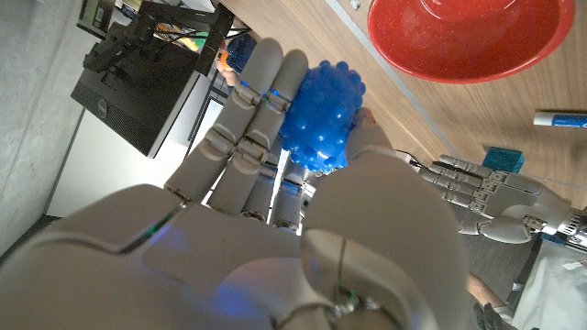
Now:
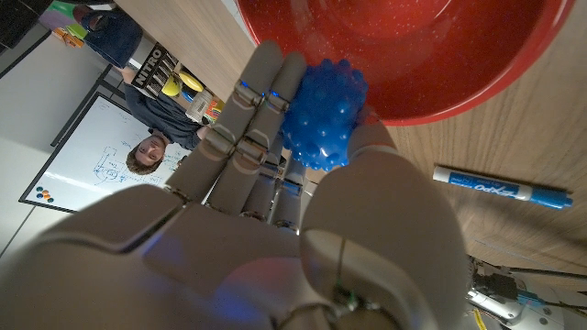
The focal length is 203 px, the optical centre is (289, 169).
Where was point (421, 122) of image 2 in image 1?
[503, 76]
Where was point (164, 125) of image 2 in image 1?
hidden
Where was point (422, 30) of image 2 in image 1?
[503, 11]
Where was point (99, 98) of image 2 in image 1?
[211, 101]
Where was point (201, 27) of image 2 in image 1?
[318, 37]
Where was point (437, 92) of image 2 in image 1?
[514, 53]
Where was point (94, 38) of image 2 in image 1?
[232, 58]
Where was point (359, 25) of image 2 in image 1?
[450, 15]
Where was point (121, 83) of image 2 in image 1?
[224, 86]
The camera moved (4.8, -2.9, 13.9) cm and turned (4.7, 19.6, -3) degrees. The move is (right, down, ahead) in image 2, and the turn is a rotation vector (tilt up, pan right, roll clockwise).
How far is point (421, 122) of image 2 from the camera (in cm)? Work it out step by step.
In image 1: (503, 76)
Lens distortion: small, but non-square pixels can throw off triangulation
Estimated depth ≈ 14.9 cm
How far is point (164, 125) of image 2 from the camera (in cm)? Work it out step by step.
In image 1: hidden, so can't triangulate
Estimated depth ≈ 136.3 cm
